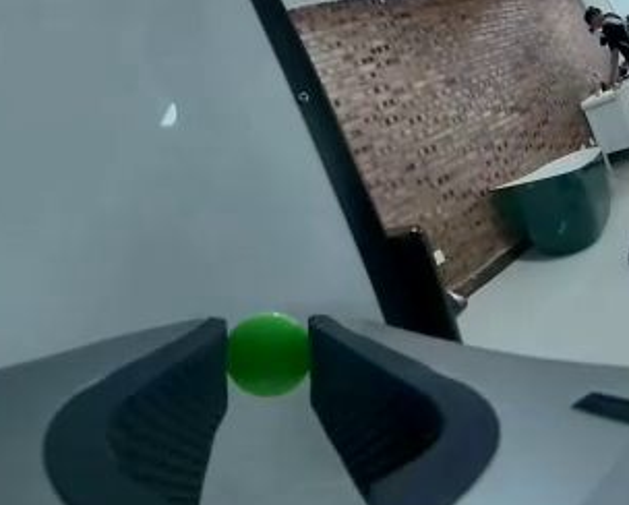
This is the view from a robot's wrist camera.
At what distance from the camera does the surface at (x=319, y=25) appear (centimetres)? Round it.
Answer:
~194 centimetres
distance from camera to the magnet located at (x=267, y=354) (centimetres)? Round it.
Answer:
~12 centimetres
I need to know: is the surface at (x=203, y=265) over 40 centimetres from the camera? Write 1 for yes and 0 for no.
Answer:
0
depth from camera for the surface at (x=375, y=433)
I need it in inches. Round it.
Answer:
~4 inches
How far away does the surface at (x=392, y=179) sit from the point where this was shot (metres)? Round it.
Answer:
~2.19 metres
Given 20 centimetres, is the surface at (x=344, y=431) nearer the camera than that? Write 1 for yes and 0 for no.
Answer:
1
